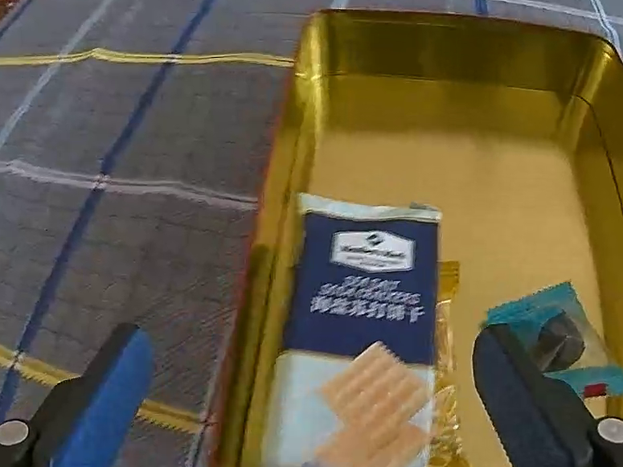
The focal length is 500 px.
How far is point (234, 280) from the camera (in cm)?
22.3
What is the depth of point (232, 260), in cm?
22.9
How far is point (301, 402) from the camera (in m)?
0.152
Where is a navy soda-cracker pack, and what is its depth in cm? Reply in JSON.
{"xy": [347, 426], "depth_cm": 14.7}
